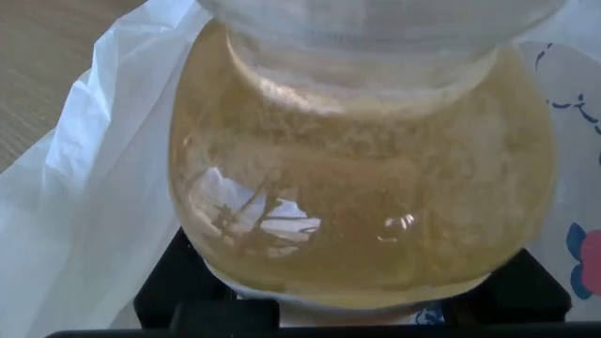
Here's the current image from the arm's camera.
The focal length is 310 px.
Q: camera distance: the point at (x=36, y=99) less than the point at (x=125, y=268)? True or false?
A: false
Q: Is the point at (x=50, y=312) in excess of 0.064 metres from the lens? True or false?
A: true
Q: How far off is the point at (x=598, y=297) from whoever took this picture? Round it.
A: 0.12 metres
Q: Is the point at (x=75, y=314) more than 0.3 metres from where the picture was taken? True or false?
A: false
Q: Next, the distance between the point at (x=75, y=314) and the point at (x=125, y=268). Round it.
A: 0.03 metres
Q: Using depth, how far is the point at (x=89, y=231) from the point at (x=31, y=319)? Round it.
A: 0.04 metres
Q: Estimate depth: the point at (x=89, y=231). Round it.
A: 0.14 metres
